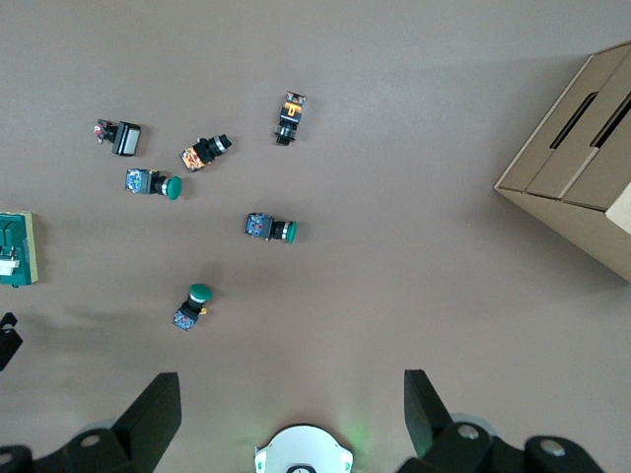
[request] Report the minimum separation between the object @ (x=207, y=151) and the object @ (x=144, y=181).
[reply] about 4.9 centimetres
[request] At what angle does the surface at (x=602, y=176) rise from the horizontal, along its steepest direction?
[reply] about 89°
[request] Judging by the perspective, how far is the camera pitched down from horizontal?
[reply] about 77°
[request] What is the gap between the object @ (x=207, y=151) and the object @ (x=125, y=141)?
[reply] about 8.8 centimetres
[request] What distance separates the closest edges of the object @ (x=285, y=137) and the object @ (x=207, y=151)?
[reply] about 7.1 centimetres
